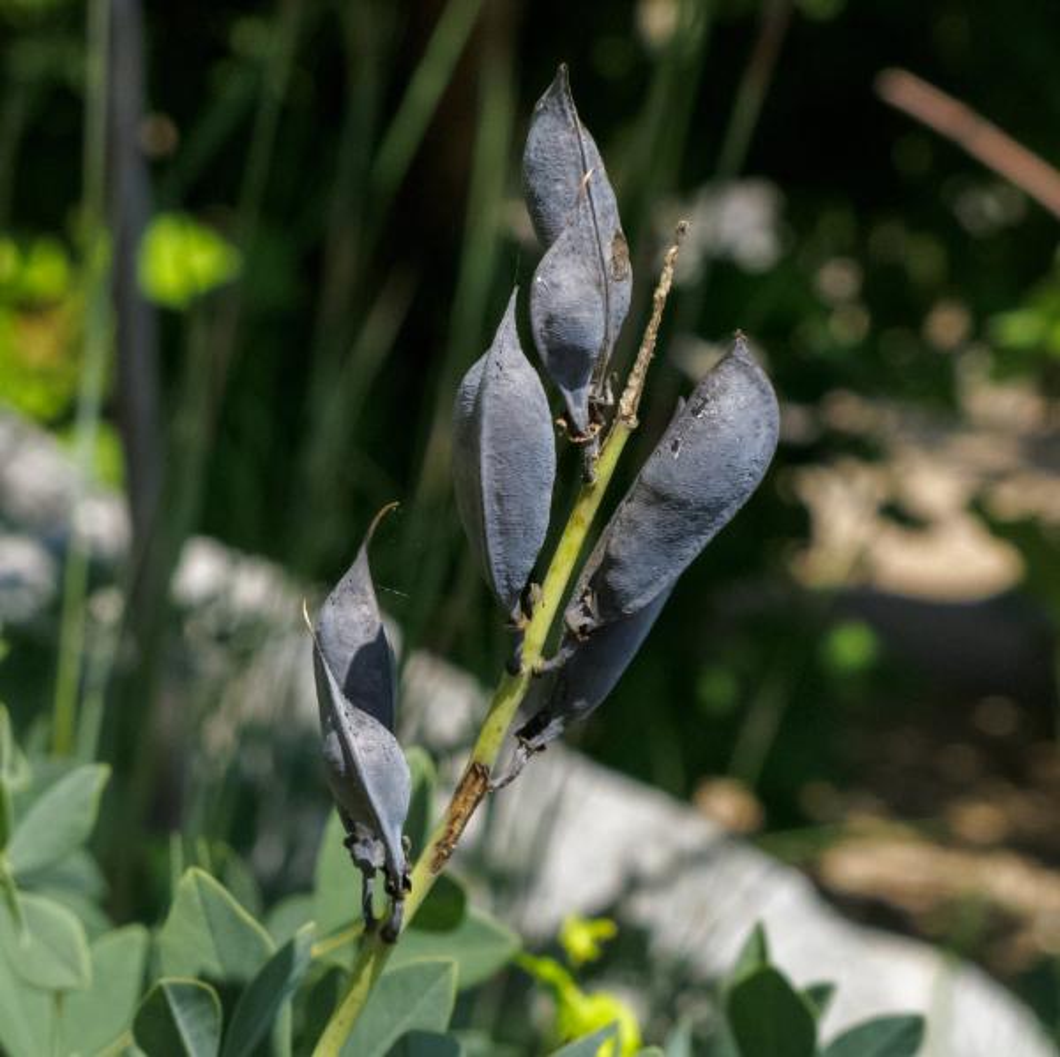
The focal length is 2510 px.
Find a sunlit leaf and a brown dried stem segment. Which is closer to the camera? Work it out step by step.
Sunlit leaf: pixel (211, 934), depth ~ 39.2 cm
Brown dried stem segment: pixel (651, 333), depth ~ 35.1 cm
Depths: 35.1 < 39.2
Closer to the camera: brown dried stem segment
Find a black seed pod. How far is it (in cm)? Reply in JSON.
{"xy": [363, 723], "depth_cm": 34.8}
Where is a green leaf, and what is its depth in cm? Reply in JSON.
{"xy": [461, 946], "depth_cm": 46.0}
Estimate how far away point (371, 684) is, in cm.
35.5
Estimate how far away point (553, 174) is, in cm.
36.0
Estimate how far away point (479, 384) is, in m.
0.34
